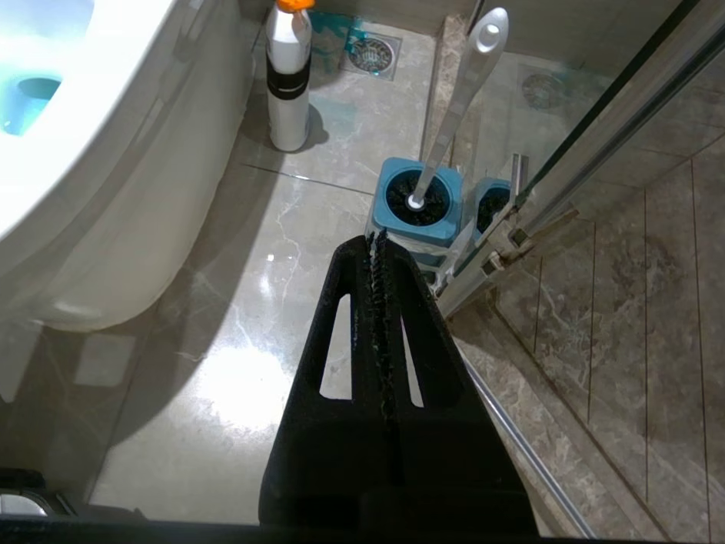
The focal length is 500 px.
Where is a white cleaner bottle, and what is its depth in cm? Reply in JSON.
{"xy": [288, 76], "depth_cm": 65.3}
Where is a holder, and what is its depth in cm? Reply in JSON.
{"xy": [419, 203], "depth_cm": 59.9}
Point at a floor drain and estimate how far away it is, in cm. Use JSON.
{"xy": [371, 52], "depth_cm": 90.2}
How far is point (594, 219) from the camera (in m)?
0.783
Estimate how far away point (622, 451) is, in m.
0.653
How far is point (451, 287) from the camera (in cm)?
56.4
